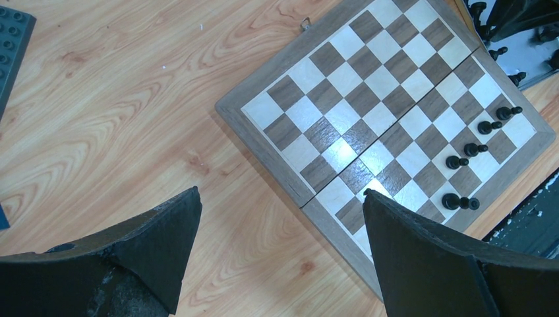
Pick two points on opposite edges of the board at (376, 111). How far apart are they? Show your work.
Actual size: about 28.3 cm
Edges: (308, 30), (471, 222)
Apparent size = sqrt((471 - 308)^2 + (222 - 30)^2) = 252 px
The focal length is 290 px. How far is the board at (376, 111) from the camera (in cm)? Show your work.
Depth = focal length * actual size / apparent size = 290 * 28.3 / 252 = 32.6 cm
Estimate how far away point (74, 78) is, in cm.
31.4
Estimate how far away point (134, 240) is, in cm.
8.3
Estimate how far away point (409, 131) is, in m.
0.319
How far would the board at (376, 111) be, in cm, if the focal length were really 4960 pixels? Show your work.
Depth = focal length * actual size / apparent size = 4960 * 28.3 / 252 = 557.0 cm
